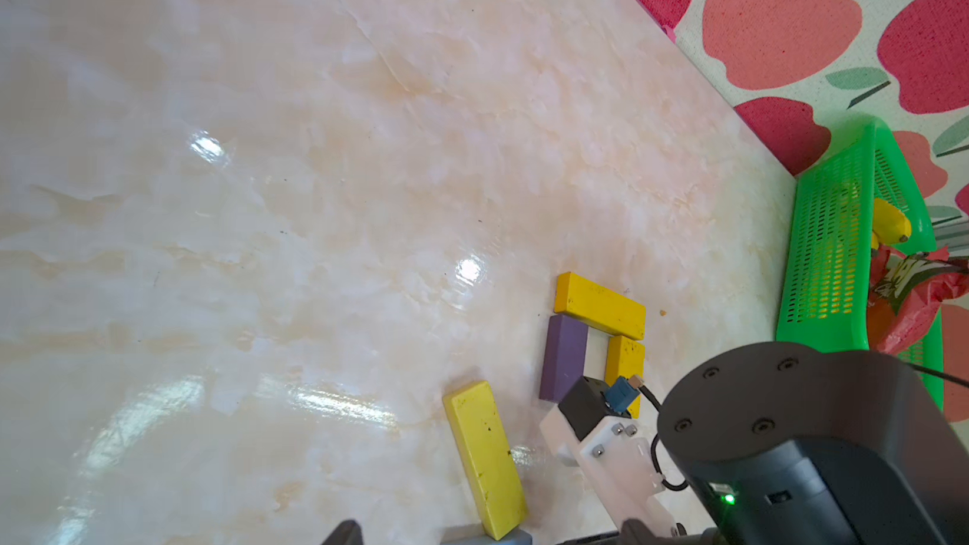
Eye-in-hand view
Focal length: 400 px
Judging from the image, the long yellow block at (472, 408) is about 0.088 m long.
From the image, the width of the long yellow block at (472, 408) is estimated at 0.031 m.
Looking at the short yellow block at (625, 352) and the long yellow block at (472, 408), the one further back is the short yellow block.
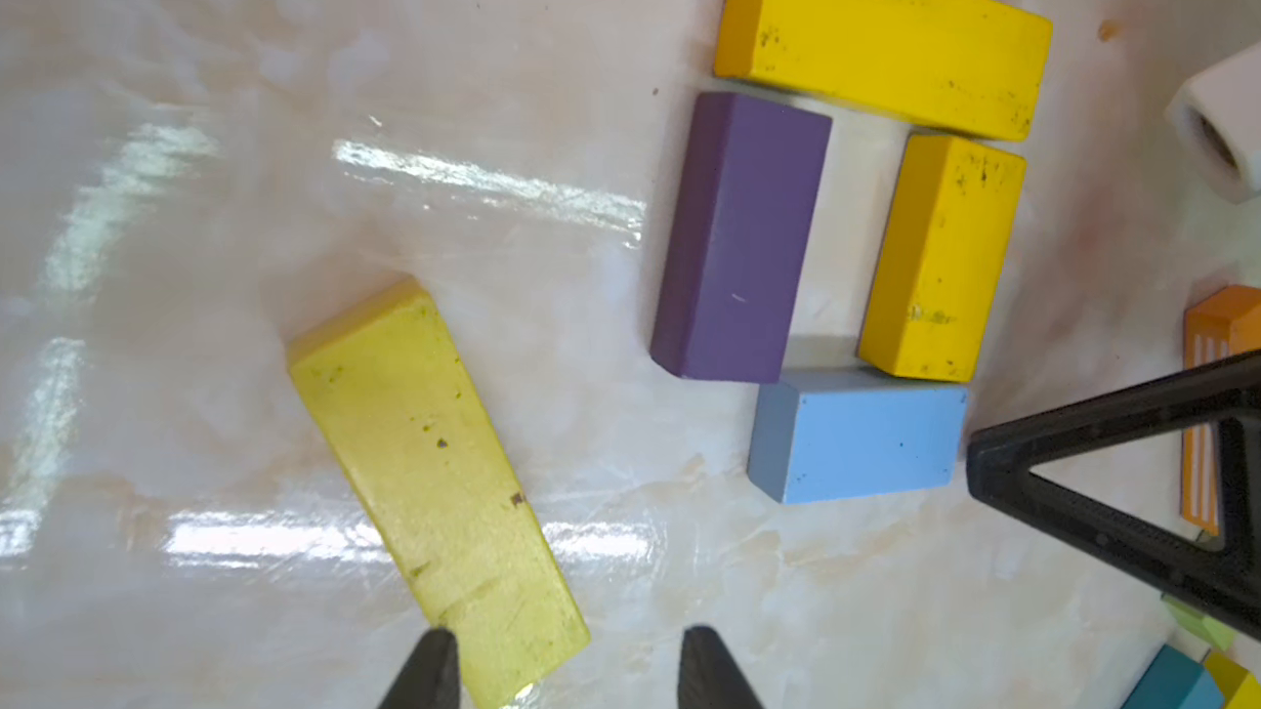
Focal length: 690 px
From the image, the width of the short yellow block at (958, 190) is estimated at 0.033 m.
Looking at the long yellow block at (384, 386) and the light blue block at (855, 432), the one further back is the light blue block.
